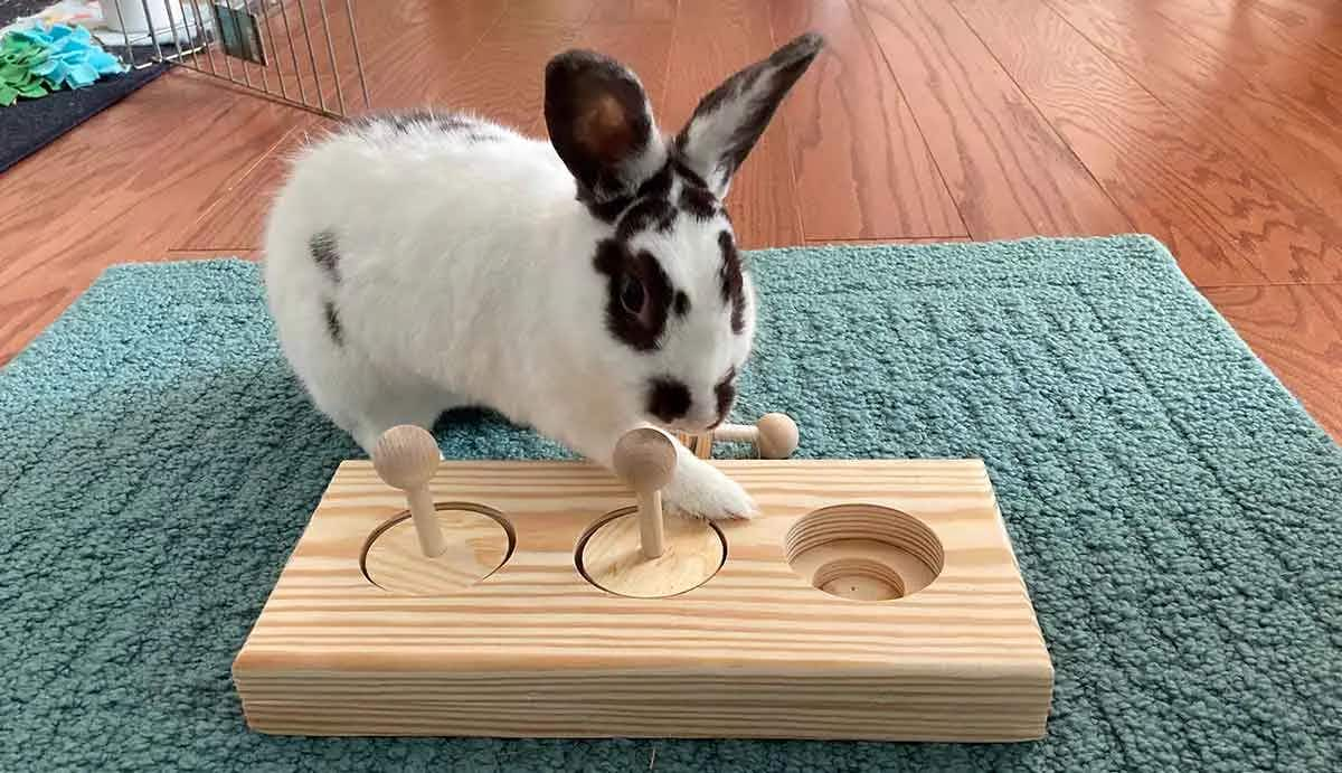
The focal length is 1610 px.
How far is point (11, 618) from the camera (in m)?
0.713
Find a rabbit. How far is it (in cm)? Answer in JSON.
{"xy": [529, 267], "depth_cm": 69.1}
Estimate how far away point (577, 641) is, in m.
0.614
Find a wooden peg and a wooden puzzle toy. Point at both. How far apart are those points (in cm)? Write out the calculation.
Wooden peg: pixel (412, 478), depth ~ 62.0 cm
Wooden puzzle toy: pixel (650, 602), depth ~ 62.7 cm
Difference across the image ~ 10.3 cm
Depth difference = 62.7 - 62.0 = 0.7 cm
Distance = sqrt(difference across the image**2 + depth difference**2) = sqrt(10.3**2 + 0.7**2) = 10.3 cm
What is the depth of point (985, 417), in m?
0.818
